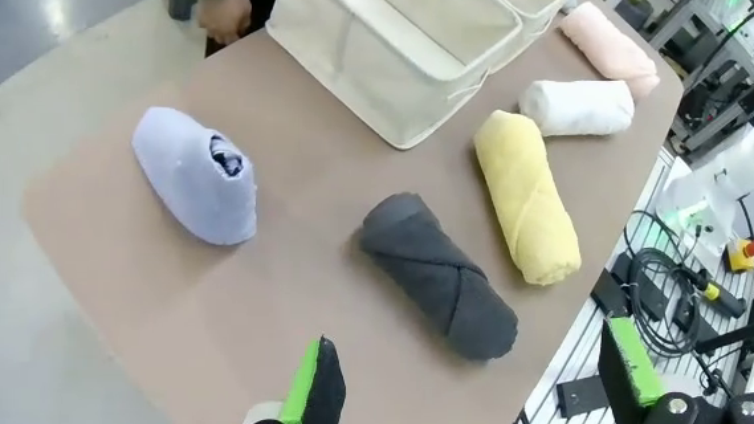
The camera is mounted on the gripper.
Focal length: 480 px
Question: How wide does the hand have to open to take the dark grey roll @ column 402, row 236 (centimeters)? Roughly is fine.
Answer: Approximately 7 cm.

Question: What is the length of the dark grey roll @ column 402, row 236 at its widest or tallest, whichever is longer (centimeters)? Roughly is fine.
Answer: Approximately 21 cm.

